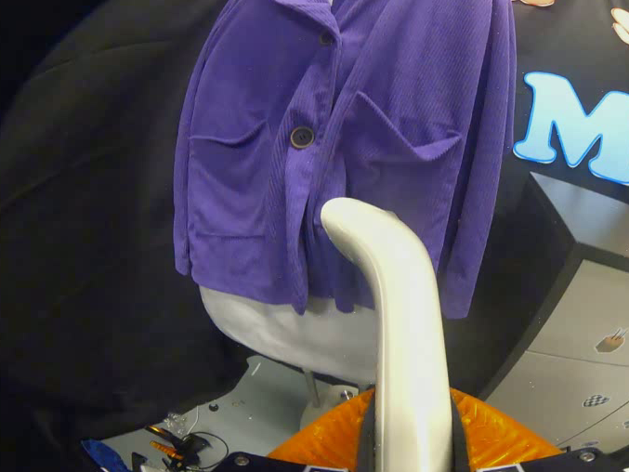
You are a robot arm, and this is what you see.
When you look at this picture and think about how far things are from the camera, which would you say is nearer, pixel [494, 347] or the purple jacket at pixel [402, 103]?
The purple jacket at pixel [402, 103] sits closer.
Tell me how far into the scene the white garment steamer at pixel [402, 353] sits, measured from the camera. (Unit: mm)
It's 106 millimeters away.
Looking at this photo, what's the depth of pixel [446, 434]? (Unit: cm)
Close to 7.8 centimeters.
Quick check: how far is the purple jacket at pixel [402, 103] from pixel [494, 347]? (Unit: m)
About 0.352 meters apart.
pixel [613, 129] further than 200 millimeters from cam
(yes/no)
yes
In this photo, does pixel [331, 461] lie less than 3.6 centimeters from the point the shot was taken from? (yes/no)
no
